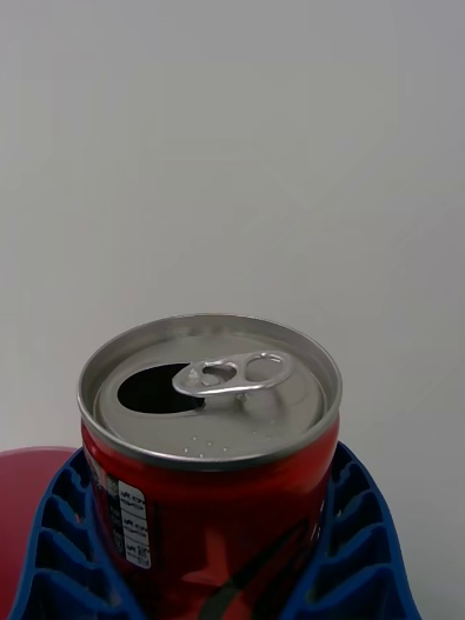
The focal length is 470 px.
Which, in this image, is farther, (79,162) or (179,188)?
(79,162)

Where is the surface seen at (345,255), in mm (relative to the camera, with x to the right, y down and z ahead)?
(64, -31, 266)

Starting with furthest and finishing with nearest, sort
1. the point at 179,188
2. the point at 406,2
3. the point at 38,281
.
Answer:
the point at 38,281, the point at 179,188, the point at 406,2

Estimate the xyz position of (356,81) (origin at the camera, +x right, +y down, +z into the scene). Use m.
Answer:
(0.064, -0.119, 0.238)

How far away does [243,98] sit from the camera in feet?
0.919

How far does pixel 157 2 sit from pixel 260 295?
8.26 inches

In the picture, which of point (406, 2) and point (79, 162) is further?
point (79, 162)

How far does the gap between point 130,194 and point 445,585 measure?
1.114 feet

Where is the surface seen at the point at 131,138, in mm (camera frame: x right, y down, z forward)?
(-78, -132, 346)

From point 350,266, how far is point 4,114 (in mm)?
381

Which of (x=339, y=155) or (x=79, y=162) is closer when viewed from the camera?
(x=339, y=155)

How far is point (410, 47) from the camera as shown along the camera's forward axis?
219 millimetres

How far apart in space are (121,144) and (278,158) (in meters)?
0.144

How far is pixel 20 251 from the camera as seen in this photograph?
0.487 meters

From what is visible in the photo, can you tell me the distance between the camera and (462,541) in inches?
10.85

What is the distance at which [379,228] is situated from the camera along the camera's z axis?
0.821ft

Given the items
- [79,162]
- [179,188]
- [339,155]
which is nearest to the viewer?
[339,155]

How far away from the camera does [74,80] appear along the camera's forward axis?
0.368 metres

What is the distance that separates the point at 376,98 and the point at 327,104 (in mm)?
27

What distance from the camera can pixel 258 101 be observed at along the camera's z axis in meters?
0.275

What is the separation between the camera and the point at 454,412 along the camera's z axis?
256mm

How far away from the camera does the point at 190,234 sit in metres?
0.334

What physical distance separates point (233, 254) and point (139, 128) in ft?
0.405
